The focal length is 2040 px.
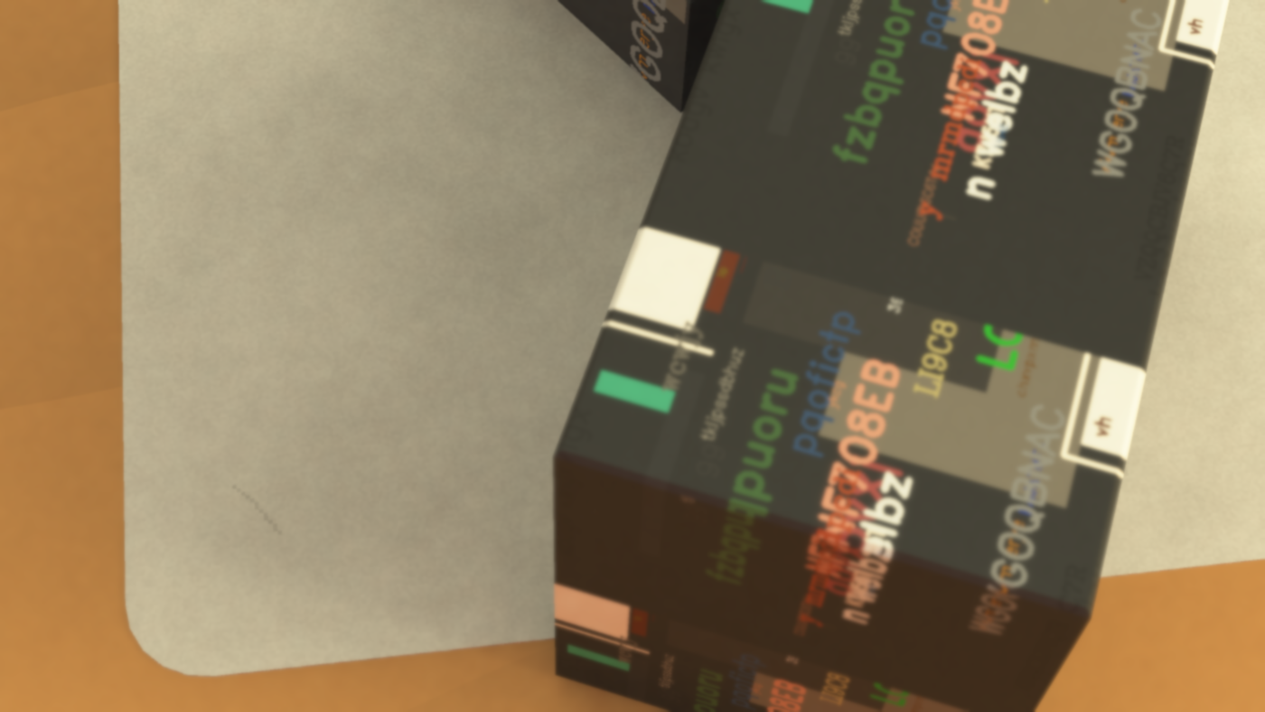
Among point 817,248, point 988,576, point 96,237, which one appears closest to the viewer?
point 988,576

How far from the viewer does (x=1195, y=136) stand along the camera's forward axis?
0.877 ft

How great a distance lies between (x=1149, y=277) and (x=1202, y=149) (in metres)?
0.112

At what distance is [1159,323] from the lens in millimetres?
342

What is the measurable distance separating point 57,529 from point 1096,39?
173mm

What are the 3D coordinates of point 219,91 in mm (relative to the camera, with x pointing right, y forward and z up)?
(-73, 359, 46)

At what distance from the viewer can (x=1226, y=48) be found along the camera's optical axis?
1.215 ft

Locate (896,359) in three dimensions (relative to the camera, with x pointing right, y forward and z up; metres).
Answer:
(0.032, 0.249, 0.000)

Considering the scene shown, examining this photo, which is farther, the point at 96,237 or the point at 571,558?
the point at 96,237

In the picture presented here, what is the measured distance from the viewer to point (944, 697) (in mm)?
268

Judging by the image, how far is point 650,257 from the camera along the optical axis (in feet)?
0.838

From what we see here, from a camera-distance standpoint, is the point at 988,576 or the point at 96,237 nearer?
the point at 988,576

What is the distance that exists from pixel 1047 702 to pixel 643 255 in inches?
4.11

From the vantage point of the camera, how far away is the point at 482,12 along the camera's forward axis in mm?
369

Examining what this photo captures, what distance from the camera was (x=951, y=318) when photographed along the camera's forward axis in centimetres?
25.2

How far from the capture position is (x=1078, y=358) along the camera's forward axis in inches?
9.85

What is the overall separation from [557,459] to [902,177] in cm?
5.9

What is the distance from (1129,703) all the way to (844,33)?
0.113m

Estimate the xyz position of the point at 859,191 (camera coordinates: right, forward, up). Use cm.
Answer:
(2.9, 26.1, 2.1)

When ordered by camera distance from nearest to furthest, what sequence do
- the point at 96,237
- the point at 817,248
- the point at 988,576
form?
1. the point at 988,576
2. the point at 817,248
3. the point at 96,237

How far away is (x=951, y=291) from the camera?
254mm

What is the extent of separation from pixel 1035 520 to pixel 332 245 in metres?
0.149
